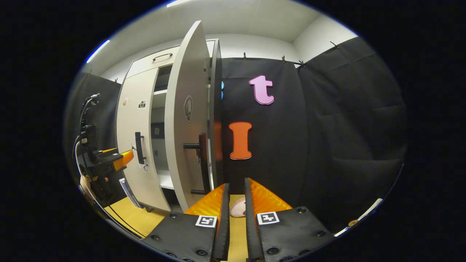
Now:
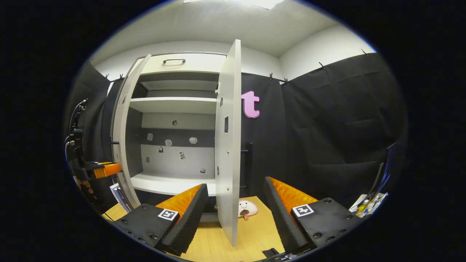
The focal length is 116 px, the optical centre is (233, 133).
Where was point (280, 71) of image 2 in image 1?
[295, 55]
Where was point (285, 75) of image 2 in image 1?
[301, 58]
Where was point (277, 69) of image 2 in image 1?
[292, 53]
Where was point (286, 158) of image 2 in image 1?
[308, 151]
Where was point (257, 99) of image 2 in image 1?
[270, 83]
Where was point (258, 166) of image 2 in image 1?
[274, 160]
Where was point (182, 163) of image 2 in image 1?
hidden
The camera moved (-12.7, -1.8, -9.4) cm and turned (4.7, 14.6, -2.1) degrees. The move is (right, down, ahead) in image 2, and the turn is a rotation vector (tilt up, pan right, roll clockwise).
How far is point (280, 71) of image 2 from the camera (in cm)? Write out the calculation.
Same point in image 1: (295, 55)
Lens distortion: too large to triangulate
Depth by eye ≈ 159.3 cm
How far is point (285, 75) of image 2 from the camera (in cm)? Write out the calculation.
Same point in image 1: (301, 58)
Lens distortion: too large to triangulate
Depth by eye ≈ 152.1 cm
